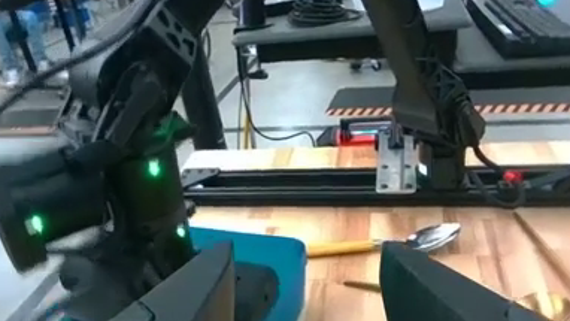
- estimated depth of the surface at [370, 3]: 18.5 in
- estimated depth of the surface at [21, 12]: 166.7 in
- estimated depth of the surface at [497, 250]: 21.0 in
- estimated depth of the surface at [288, 72]: 156.9 in
- estimated depth of the surface at [206, 197]: 26.9 in
